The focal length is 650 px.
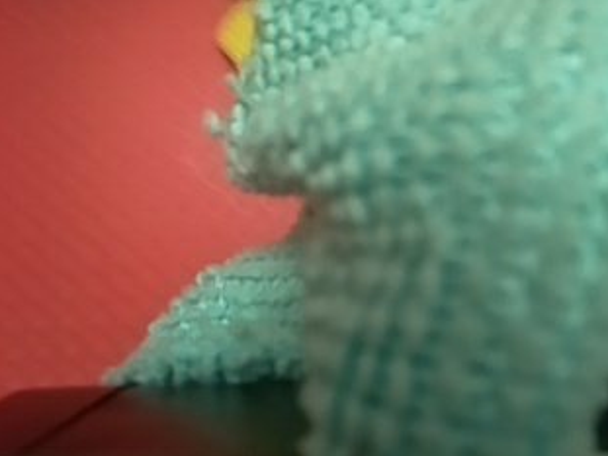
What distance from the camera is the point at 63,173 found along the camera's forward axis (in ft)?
0.893

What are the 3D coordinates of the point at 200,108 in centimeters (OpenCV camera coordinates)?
(-4.3, -4.9, 27.2)

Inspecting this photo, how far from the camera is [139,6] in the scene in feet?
0.891

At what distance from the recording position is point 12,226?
27.2 cm

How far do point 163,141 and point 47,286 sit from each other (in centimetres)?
7.4

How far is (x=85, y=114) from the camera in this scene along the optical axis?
27.2 centimetres

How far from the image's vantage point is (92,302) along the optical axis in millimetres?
272

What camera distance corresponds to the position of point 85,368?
27.2 cm

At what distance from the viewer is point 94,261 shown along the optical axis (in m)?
0.272

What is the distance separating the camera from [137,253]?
272 mm

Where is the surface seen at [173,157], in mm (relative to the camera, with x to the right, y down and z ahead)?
(-54, -29, 272)

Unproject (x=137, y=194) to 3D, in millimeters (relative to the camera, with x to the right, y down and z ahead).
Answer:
(-68, -14, 272)

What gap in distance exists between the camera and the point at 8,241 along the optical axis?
273 millimetres
